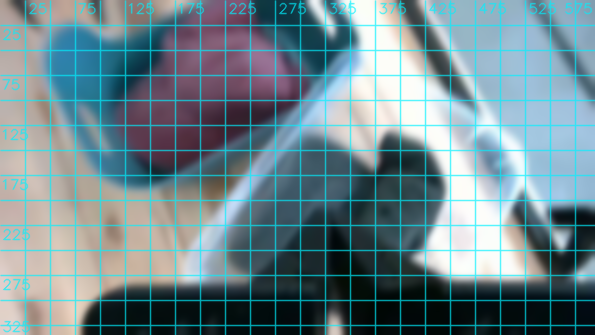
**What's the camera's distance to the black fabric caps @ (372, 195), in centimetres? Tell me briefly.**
The black fabric caps @ (372, 195) sit 26 cm from the camera.

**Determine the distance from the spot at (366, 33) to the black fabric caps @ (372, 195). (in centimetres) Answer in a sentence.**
The real-world distance between the spot at (366, 33) and the black fabric caps @ (372, 195) is approximately 25 cm.

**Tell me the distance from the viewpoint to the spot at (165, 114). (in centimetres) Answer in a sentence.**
The range from the camera to the spot at (165, 114) is 31 cm.

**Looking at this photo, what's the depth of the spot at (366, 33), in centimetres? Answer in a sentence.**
The distance between the lens and the spot at (366, 33) is 40 cm.

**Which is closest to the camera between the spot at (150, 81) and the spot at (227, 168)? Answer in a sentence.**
Looking at the spot at (150, 81) and the spot at (227, 168), what sits nearer the lens is the spot at (150, 81).

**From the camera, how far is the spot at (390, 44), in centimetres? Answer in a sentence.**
From where the picture was taken, the spot at (390, 44) is about 40 cm away.

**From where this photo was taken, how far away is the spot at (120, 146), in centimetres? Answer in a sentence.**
The distance from the camera to the spot at (120, 146) is 31 cm.

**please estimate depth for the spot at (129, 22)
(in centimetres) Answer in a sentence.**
Seen from the camera, the spot at (129, 22) lies at a depth of 39 cm.

